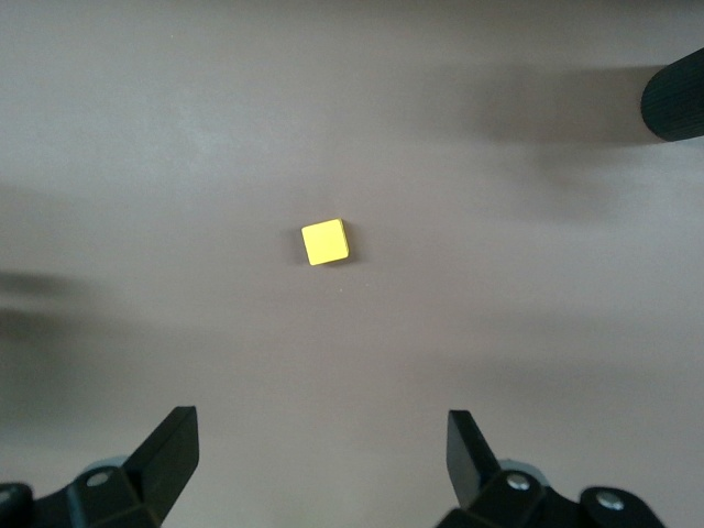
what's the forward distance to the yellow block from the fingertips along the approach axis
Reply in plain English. Estimated 38.1 centimeters.
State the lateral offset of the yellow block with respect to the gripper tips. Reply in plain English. Roughly 2.4 centimeters to the left for the yellow block.
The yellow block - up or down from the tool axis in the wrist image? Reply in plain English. Up, toward the yellow block.
